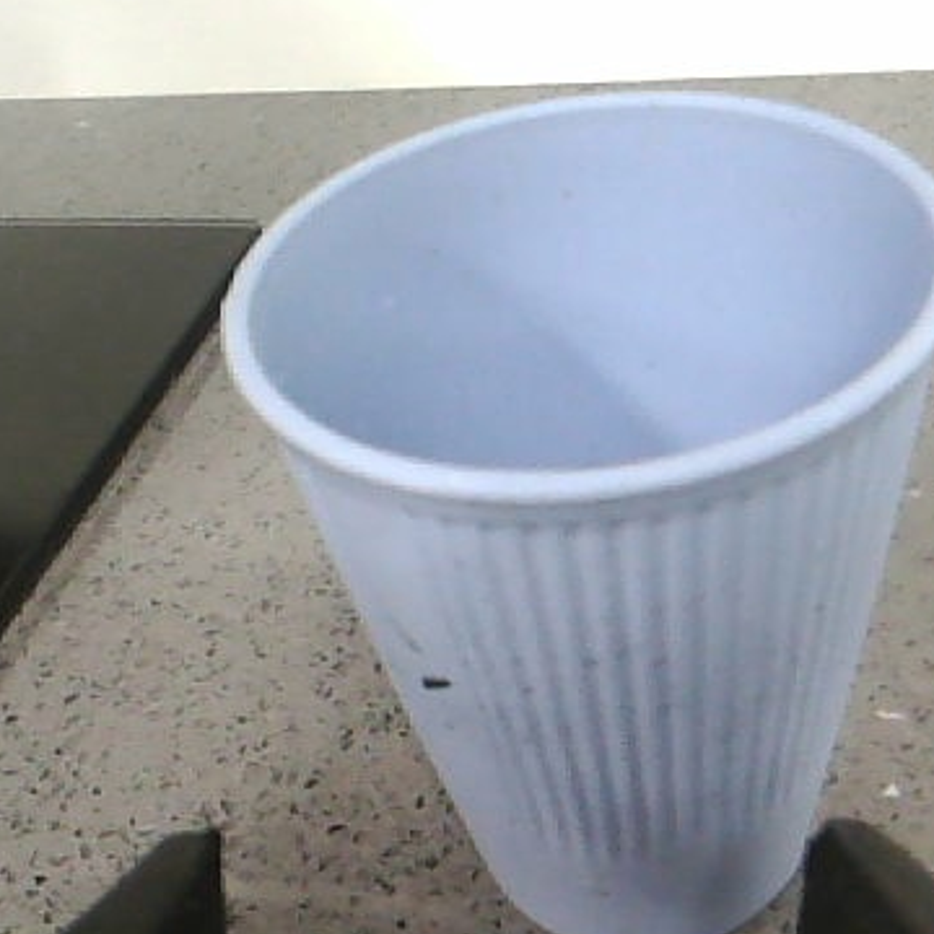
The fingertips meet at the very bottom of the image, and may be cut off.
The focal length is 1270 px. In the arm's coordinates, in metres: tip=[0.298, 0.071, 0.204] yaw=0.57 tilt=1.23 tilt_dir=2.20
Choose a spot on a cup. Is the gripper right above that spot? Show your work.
Cup: at (587, 356)
Where the gripper would land: below the picture
Gap right in the picture ≈ 0.010 m
Gap up in the picture ≈ 0.098 m
Picture right, in the arm's axes = (cos(yaw), sin(yaw)) = (cos(0.57), sin(0.57)) = (0.842, 0.540)
Picture up, in the arm's axes = (-sin(yaw), cos(yaw)) = (-0.540, 0.842)
Move = gap right * picture right + gap up * picture up = 0.010 * (0.842, 0.540) + 0.098 * (-0.540, 0.842) = (-0.045, 0.088) m
Target = tip + move = (0.298, 0.071) + (-0.045, 0.088) = (0.253, 0.159) m
Length of the move = sqrt((-0.045)^2 + 0.088^2) = 0.099 m
Lined up (within 0.02 m)? 0.099 >= 0.02, so no
